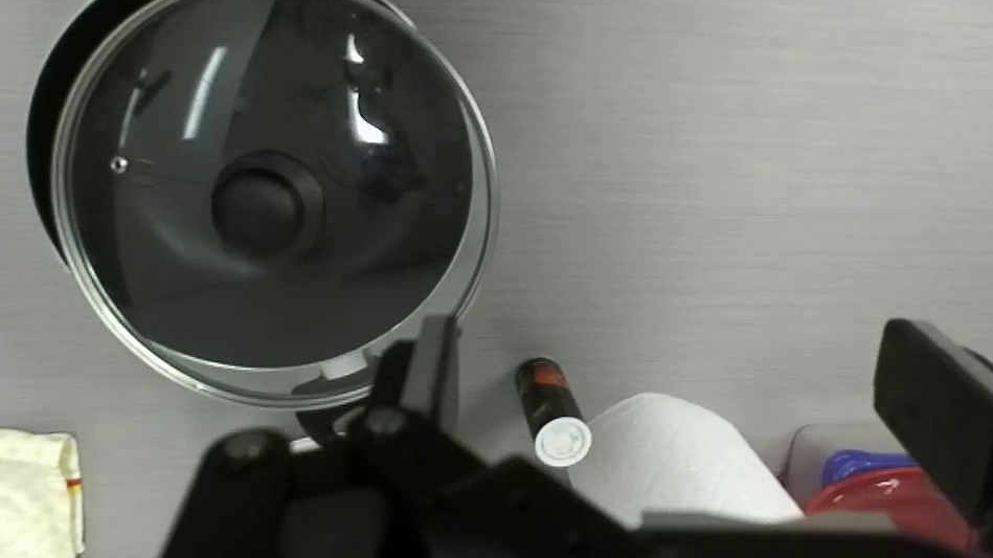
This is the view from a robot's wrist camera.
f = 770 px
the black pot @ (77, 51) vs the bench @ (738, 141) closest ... black pot
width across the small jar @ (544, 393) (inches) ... 1.5
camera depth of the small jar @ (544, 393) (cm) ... 55.9
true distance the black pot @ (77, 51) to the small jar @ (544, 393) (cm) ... 35.8
